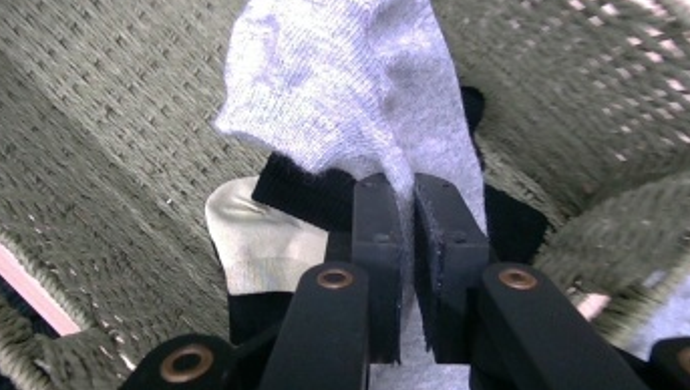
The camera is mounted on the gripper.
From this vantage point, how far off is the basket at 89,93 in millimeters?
281 millimeters

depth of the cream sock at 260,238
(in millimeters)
241 millimeters

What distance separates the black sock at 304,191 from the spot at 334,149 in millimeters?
140 millimeters

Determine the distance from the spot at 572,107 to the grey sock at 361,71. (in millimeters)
194 millimeters

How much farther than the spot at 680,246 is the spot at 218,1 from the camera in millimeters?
128 millimeters

